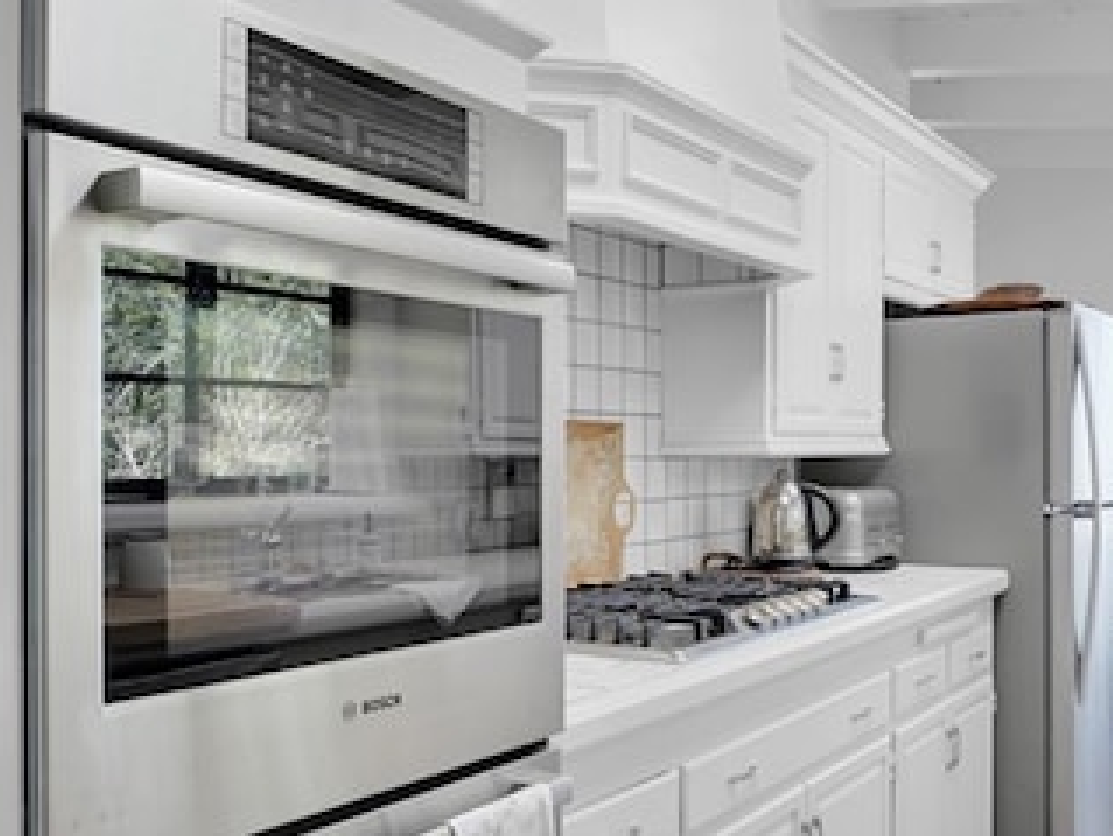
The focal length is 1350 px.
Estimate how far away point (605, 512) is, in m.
3.002
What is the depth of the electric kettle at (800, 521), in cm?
364.8
